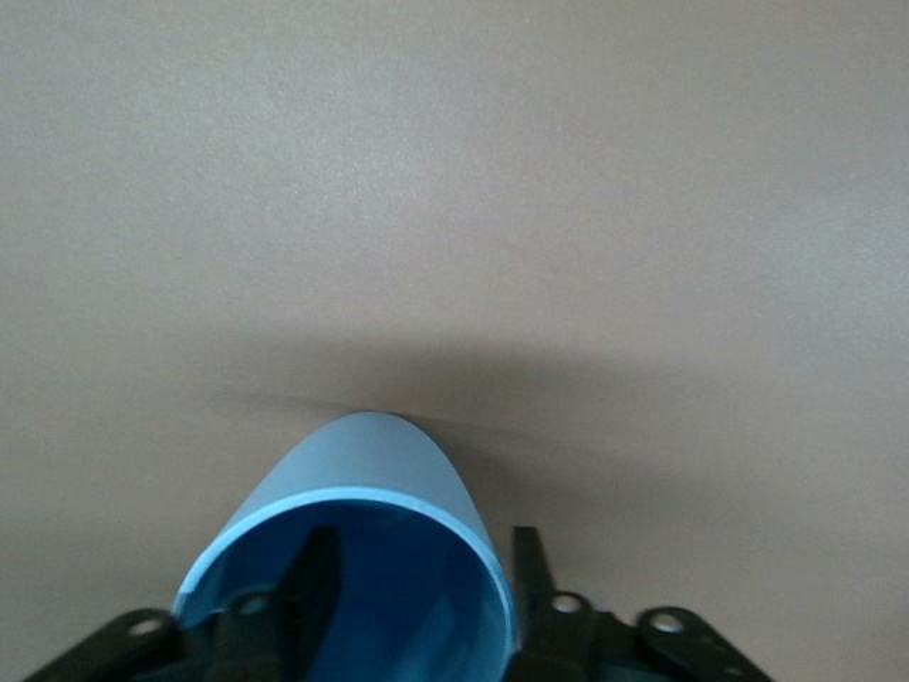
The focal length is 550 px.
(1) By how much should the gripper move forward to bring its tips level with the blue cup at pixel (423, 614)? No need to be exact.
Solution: approx. 1 centimeter
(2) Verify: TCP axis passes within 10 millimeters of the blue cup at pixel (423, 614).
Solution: no
